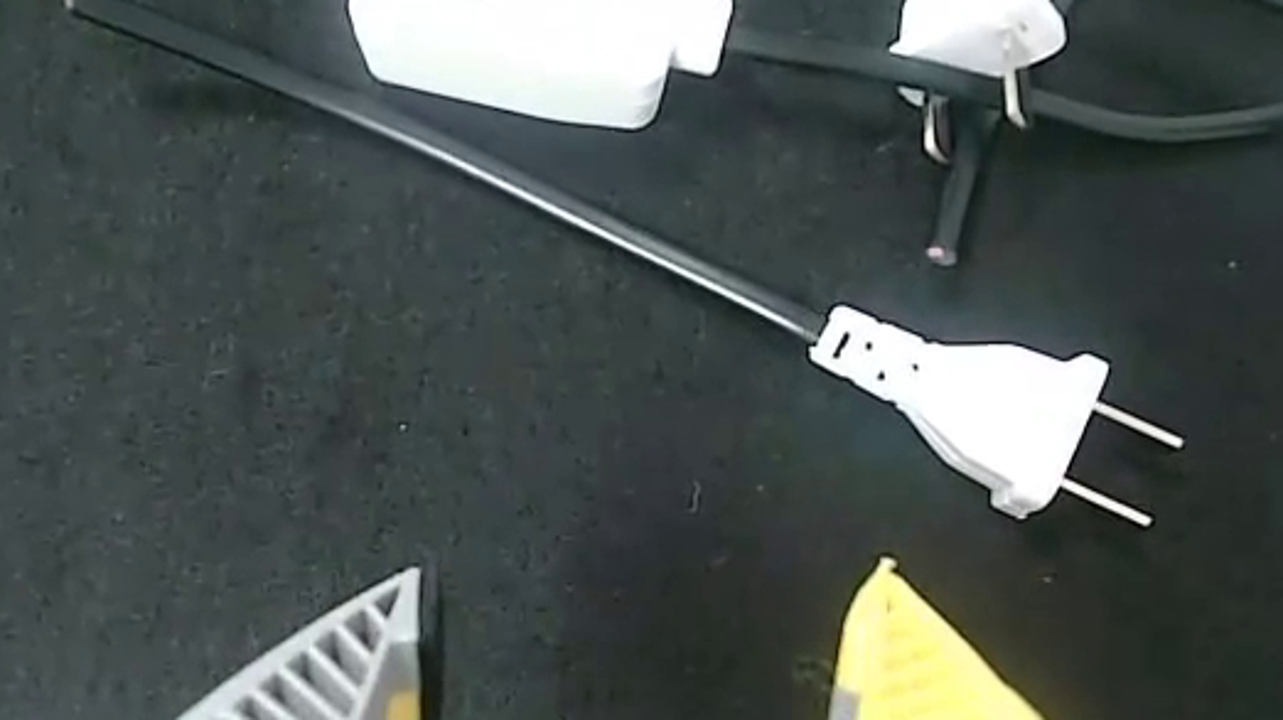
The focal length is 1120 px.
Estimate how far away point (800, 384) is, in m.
0.174
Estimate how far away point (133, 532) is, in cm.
17.6
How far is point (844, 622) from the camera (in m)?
0.168
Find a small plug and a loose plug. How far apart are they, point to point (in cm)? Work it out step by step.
Small plug: pixel (981, 15), depth: about 16.7 cm
Loose plug: pixel (972, 389), depth: about 16.1 cm
Difference in the image plane: about 5.6 cm
Depth difference = 16.7 - 16.1 = 0.6 cm
Distance = sqrt(difference in the image plane^2 + depth difference^2) = sqrt(5.6^2 + 0.6^2) = 5.6 cm
